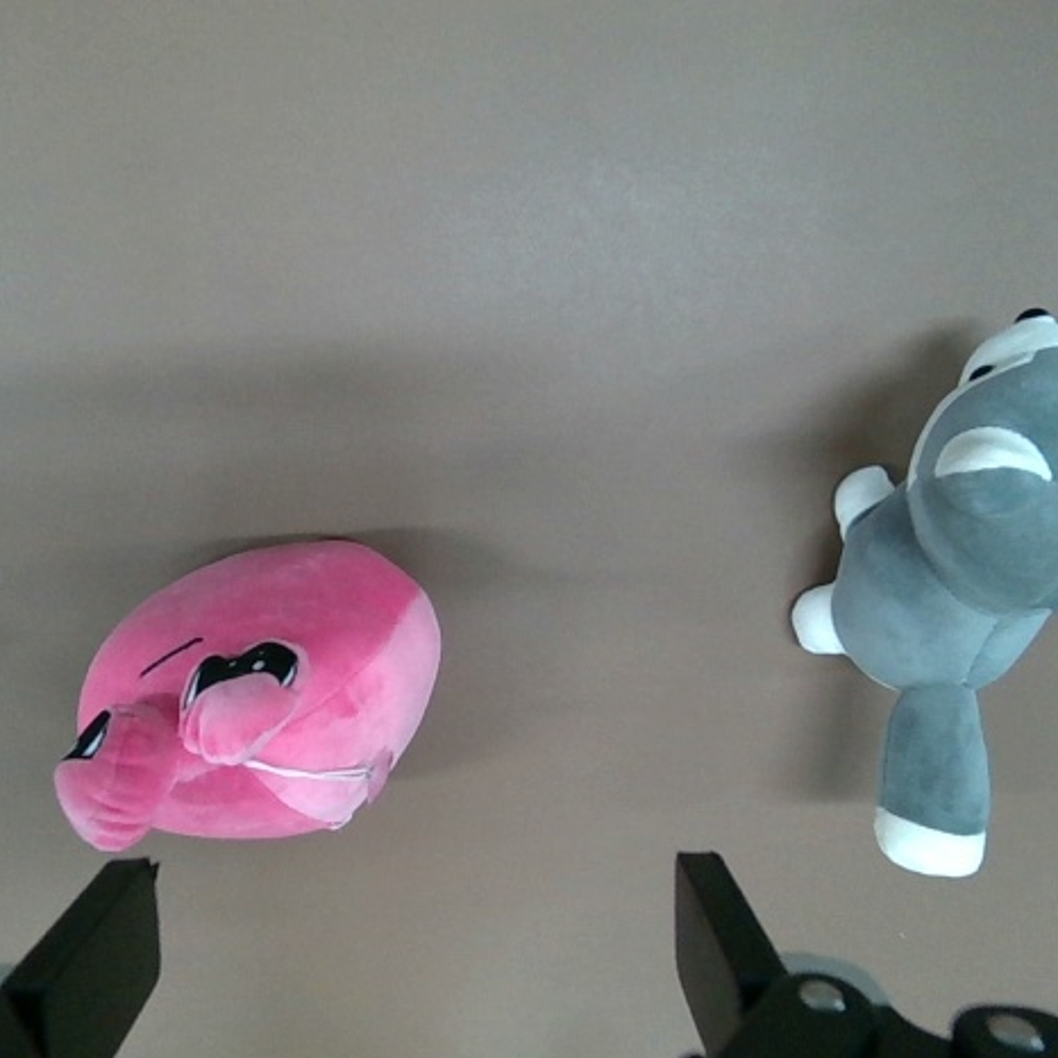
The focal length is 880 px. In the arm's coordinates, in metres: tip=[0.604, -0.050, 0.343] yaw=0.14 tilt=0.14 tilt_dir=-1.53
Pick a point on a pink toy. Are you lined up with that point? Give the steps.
Pink toy: pixel (262, 707)
Where the gripper would land: (457, 498)
Error right in the picture: about -0.069 m
Error up in the picture: about -0.041 m
Picture right, in the arm's axes = (cos(yaw), sin(yaw)) = (cos(0.14), sin(0.14)) = (0.990, 0.140)
Picture up, in the arm's axes = (-sin(yaw), cos(yaw)) = (-0.140, 0.990)
Move = error right * picture right + error up * picture up = -0.069 * (0.990, 0.140) + (-0.041) * (-0.140, 0.990) = (-0.063, -0.050) m
Goal = tip + move = (0.604, -0.050) + (-0.063, -0.050) = (0.541, -0.100) m
Length of the move = sqrt((-0.063)^2 + (-0.050)^2) = 0.080 m
Lined up (within 0.02 m)? 0.080 >= 0.02, so no
